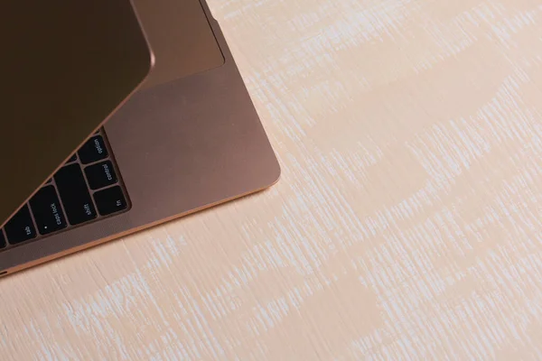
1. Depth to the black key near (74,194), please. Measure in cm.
67.8 centimetres
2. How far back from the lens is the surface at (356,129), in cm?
75.4 centimetres
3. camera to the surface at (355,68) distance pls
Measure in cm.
77.4 centimetres
